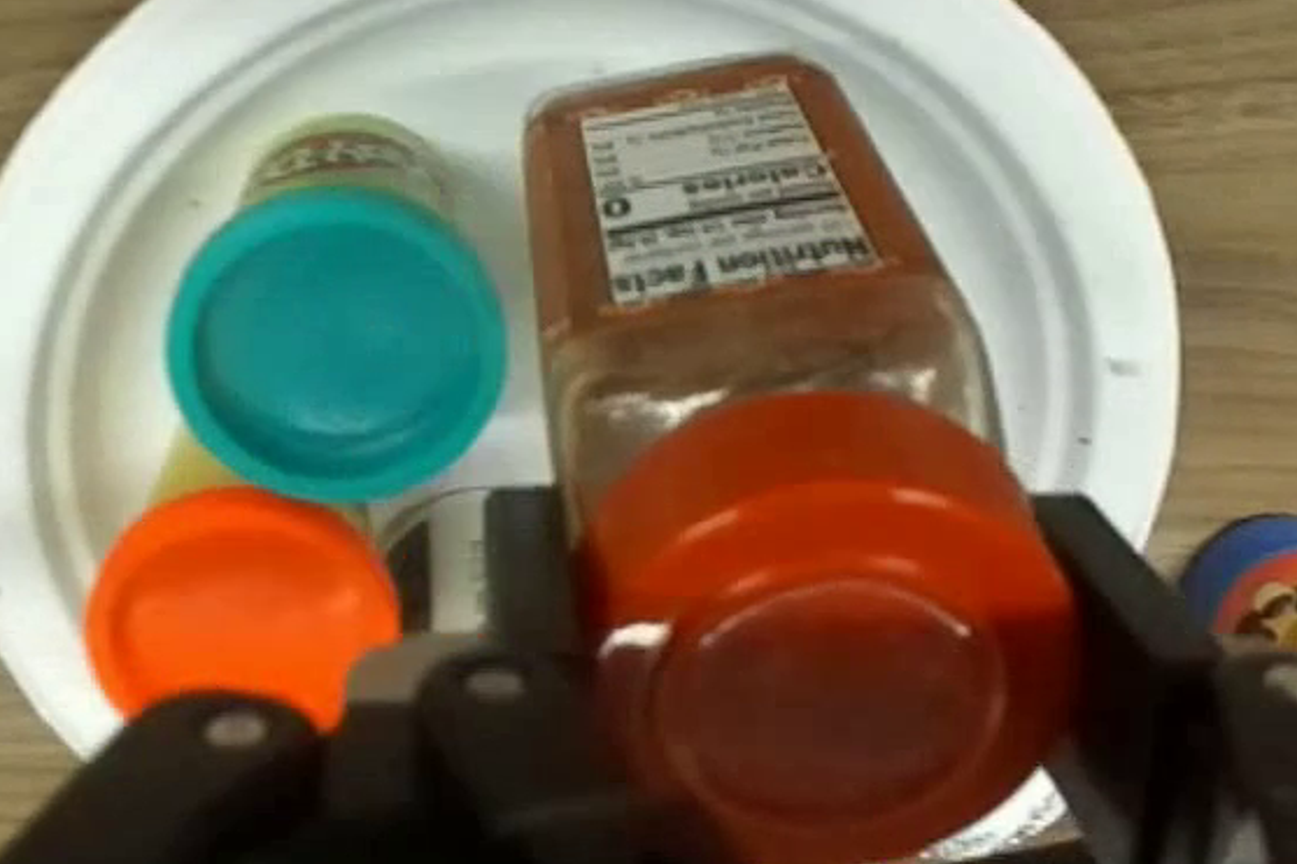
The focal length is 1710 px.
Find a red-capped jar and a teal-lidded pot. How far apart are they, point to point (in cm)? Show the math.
Red-capped jar: pixel (823, 590), depth ≈ 14.2 cm
Teal-lidded pot: pixel (338, 327), depth ≈ 25.4 cm
Difference across the image ≈ 5.5 cm
Depth difference = 25.4 − 14.2 = 11.2 cm
Total distance = √(difference across the image² + depth difference²) = √(5.5² + 11.2²) = 12.5 cm
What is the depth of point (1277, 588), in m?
0.322
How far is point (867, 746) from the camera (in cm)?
14.8
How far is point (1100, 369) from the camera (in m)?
0.300
